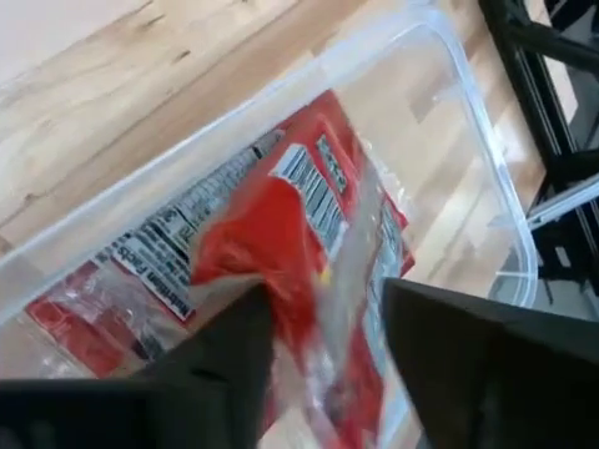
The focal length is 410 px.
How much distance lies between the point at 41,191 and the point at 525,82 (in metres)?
0.613

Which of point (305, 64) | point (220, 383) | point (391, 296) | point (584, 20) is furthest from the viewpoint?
point (584, 20)

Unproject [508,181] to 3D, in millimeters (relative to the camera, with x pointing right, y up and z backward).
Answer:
(292, 60, -571)

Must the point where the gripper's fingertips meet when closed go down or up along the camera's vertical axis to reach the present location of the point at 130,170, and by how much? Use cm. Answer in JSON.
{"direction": "up", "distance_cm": 5.4}

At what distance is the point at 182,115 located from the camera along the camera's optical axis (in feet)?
0.908

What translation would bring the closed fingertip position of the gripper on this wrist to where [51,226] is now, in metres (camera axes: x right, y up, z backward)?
(-0.147, 0.019, -0.113)

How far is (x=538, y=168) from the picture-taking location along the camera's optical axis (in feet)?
2.103

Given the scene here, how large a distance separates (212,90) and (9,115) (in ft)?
0.423

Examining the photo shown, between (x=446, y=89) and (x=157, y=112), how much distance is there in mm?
357

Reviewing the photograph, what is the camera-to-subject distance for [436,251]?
0.452 metres

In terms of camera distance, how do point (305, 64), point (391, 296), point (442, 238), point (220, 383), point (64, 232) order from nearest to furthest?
point (220, 383) → point (391, 296) → point (64, 232) → point (305, 64) → point (442, 238)

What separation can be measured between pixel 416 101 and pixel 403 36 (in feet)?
0.229

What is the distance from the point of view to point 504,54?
56.4cm

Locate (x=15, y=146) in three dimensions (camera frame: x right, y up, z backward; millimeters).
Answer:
(-154, 42, -214)

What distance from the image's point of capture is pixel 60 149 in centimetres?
22.8

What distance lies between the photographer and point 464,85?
0.510 meters

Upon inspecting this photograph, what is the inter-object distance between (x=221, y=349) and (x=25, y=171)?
0.208 meters

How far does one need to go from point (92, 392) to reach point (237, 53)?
0.309 m

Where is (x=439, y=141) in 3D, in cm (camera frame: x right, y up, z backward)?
(16.2, 9.6, -47.2)

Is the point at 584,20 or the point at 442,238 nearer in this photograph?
the point at 442,238

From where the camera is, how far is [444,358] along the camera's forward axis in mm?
67

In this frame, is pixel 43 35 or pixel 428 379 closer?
pixel 428 379

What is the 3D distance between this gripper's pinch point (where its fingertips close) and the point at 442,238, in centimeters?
38.4

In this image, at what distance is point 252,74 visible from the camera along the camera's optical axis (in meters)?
0.314

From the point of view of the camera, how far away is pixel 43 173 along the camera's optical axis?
22.1cm

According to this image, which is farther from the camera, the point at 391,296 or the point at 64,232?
the point at 64,232

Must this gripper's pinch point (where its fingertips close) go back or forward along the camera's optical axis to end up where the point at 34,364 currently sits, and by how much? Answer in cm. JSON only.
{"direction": "forward", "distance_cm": 10.3}
